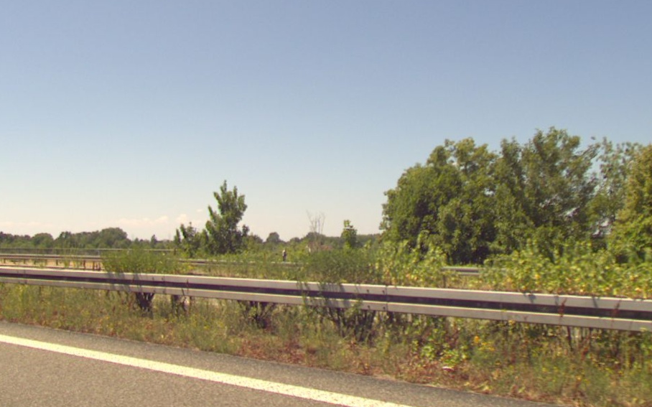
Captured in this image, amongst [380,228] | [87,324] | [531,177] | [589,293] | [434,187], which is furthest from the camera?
[380,228]

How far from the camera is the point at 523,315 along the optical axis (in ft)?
25.1

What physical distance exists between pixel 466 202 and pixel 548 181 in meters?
3.83

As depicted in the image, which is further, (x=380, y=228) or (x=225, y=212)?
(x=225, y=212)

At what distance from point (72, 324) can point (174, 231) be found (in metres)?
34.7

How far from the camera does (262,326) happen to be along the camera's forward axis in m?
9.91

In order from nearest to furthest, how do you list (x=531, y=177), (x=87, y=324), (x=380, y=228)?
1. (x=87, y=324)
2. (x=531, y=177)
3. (x=380, y=228)

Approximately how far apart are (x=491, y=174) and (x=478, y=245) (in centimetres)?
629

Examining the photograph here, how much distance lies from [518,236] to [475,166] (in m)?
7.98

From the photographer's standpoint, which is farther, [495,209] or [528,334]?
[495,209]

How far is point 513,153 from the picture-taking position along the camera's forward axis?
1355 inches

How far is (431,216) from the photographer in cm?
3650

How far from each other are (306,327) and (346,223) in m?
27.6

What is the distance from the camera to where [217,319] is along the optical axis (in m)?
10.6

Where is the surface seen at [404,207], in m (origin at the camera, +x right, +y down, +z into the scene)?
(3.95, 0.24, 37.20)

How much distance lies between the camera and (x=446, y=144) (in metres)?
40.6

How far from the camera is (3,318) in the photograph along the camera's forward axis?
11661 mm

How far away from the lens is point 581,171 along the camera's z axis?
35.0 meters

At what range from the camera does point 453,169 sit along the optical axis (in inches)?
1441

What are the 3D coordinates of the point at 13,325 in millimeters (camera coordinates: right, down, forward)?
(-4889, 1854, 10767)

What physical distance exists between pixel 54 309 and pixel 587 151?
2935 cm

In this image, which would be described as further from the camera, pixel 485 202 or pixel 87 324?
pixel 485 202

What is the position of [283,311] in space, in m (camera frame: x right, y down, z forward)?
(-0.59, 1.45, 9.79)
